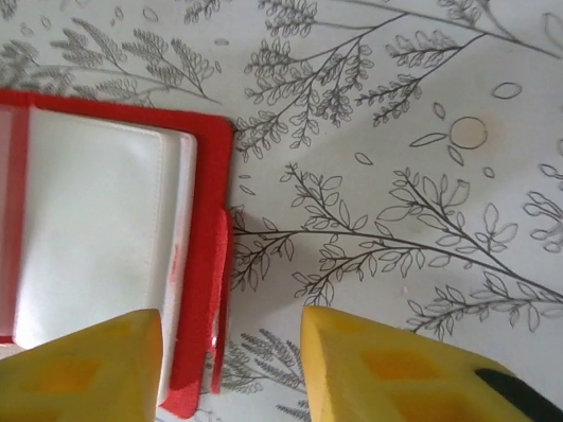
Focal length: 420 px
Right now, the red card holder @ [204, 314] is five centimetres from the gripper tips.
